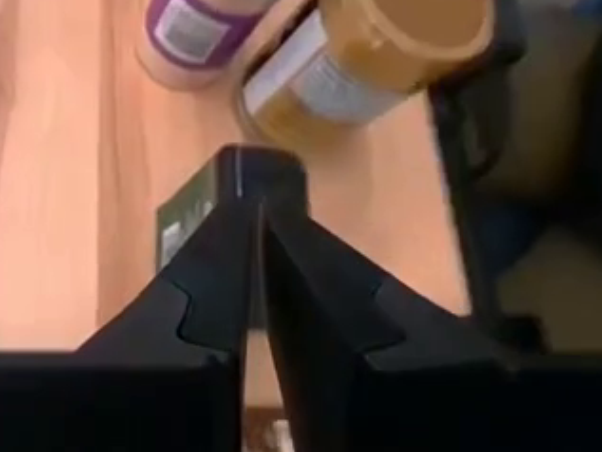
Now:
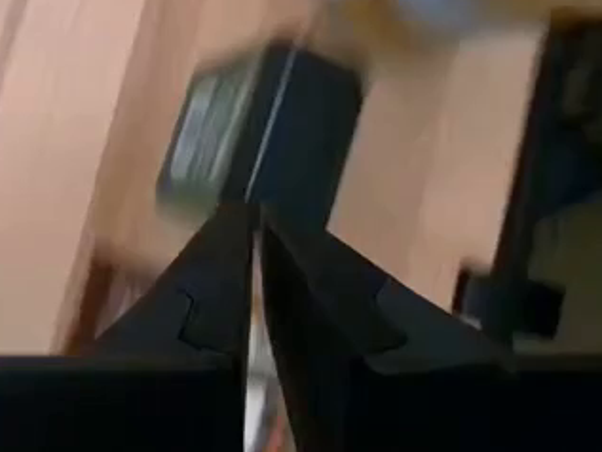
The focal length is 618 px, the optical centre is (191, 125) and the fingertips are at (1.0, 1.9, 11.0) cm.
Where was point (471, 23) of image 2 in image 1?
[367, 106]
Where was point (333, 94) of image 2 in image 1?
[279, 181]
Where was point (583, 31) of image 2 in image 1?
[458, 89]
